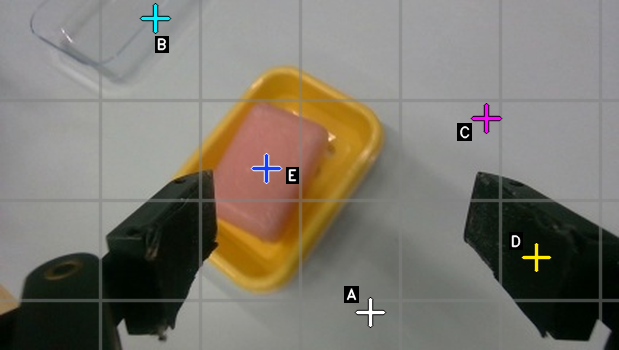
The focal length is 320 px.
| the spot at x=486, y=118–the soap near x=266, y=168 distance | 0.164 meters |
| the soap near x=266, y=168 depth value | 0.185 meters |
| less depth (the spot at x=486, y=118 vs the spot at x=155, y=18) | The spot at x=486, y=118 |
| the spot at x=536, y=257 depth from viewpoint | 0.071 meters |
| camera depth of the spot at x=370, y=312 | 0.195 meters |
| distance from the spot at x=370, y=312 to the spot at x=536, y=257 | 0.142 meters |
